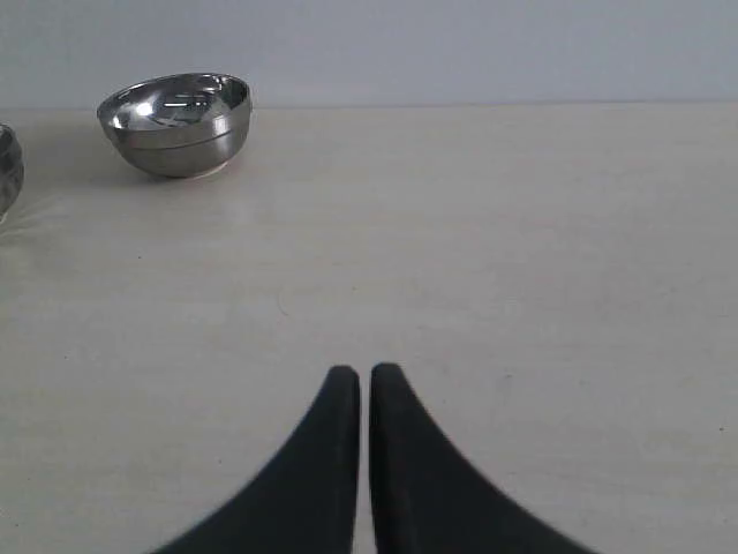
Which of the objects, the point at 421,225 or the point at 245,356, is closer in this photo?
the point at 245,356

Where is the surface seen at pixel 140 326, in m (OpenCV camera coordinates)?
(-0.152, 0.049, 0.383)

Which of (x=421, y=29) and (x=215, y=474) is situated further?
(x=421, y=29)

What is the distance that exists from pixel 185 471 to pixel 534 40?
53.3 cm

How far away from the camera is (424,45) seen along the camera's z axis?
618 millimetres

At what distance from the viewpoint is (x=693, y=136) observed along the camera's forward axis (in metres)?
0.565

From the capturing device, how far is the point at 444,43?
61.6 cm

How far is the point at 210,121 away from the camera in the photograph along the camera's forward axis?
49.3 centimetres

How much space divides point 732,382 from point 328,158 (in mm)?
384

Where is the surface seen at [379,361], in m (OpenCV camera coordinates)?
(0.008, 0.066, 0.347)

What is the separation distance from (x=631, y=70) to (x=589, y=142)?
11.9cm

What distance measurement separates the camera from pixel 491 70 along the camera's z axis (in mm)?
630

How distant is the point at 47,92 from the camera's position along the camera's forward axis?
69.2cm

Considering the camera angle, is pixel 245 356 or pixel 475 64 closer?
pixel 245 356

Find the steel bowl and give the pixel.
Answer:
(177, 121)

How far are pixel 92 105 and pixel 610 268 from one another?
613mm

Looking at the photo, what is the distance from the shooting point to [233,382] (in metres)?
0.340

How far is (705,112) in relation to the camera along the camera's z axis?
0.606m
